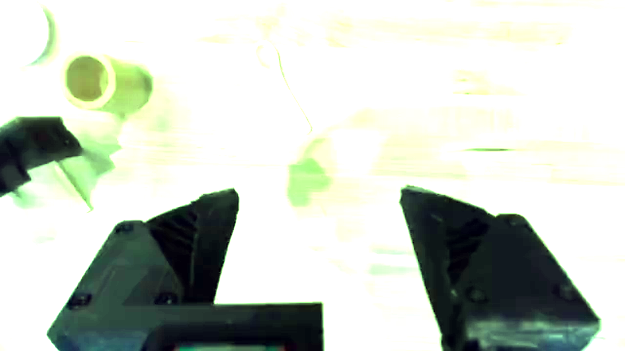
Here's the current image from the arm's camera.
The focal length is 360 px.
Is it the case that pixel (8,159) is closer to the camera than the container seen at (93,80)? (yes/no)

Yes.

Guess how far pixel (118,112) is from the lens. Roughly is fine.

About 38 centimeters.

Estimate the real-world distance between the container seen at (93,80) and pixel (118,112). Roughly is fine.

About 4 centimeters.

